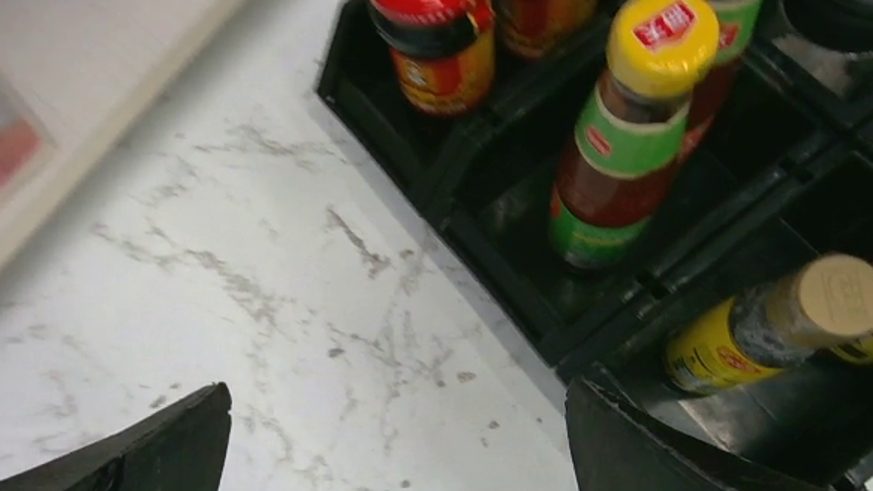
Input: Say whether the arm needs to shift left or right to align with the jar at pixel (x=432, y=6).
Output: right
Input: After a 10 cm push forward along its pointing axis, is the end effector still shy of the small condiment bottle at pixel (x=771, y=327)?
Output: no
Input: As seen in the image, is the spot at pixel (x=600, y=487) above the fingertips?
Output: no
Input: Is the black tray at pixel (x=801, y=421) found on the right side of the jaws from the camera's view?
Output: yes
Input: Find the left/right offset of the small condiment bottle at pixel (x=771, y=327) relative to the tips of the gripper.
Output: right by 13.8 cm
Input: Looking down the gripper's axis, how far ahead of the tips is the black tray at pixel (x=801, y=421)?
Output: 8.3 cm
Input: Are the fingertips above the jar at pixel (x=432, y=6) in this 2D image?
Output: no
